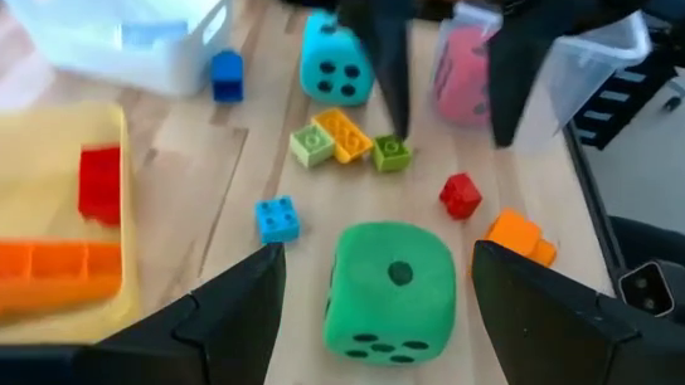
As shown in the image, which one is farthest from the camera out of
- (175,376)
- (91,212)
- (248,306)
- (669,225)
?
(669,225)

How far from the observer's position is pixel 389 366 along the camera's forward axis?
30.6 cm

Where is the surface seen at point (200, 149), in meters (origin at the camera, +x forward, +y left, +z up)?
(0.406, 0.141, 0.043)

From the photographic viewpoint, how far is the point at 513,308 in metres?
0.086

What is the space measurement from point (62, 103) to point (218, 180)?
19.5 cm

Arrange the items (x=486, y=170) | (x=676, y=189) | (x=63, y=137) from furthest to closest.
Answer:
(x=676, y=189)
(x=486, y=170)
(x=63, y=137)

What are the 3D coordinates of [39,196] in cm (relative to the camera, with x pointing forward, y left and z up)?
(35.2, 26.2, -0.4)

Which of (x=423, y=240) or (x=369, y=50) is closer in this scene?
(x=369, y=50)

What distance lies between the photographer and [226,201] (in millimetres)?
374

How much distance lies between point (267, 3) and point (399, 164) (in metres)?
0.339

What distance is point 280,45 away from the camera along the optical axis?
0.525 m

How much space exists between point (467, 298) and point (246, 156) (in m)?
0.247

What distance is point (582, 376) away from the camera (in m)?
0.066

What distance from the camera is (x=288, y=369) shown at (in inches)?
11.65

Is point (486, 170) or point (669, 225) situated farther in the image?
point (669, 225)

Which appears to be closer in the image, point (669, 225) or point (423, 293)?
point (423, 293)

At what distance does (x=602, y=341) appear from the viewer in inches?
2.40

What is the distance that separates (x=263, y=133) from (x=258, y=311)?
0.364 metres

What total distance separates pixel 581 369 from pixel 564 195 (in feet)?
1.371

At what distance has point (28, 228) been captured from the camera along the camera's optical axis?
33.3 centimetres

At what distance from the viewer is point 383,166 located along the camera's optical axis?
0.407 m

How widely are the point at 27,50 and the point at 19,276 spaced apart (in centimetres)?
33.1

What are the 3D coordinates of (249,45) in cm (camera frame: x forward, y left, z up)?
(51.7, 11.8, 18.7)
